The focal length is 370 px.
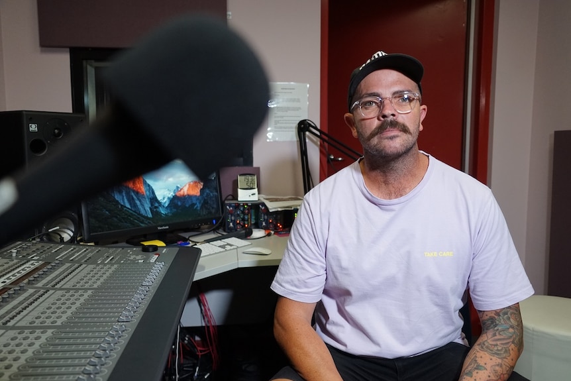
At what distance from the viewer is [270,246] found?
1696 mm

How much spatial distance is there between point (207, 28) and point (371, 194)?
1017 millimetres

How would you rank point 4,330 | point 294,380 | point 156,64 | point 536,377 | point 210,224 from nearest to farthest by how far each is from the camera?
point 156,64 → point 4,330 → point 294,380 → point 536,377 → point 210,224

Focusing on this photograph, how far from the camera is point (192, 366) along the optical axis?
6.66ft

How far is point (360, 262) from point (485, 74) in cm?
206

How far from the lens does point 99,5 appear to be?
2.04 m

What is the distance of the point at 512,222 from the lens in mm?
2590

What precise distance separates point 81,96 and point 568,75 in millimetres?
2891

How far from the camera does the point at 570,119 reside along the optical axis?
2.18 m

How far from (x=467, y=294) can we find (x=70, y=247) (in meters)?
1.34

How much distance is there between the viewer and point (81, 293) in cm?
83

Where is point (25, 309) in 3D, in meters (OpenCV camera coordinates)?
(-0.52, 0.24, 0.73)

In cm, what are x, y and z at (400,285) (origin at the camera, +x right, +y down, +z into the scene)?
(36, 30, 114)

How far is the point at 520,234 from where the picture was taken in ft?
8.52

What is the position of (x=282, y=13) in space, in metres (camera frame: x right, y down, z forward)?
(-0.02, -1.09, 2.24)

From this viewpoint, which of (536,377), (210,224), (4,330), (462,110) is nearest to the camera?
(4,330)

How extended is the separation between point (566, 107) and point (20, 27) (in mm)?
3227

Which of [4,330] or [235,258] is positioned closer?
[4,330]

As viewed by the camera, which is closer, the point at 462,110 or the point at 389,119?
the point at 389,119

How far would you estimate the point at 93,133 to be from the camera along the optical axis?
0.24 meters

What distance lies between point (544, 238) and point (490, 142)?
28.8 inches

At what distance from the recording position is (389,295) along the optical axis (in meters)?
1.14

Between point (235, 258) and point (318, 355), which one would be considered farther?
point (235, 258)
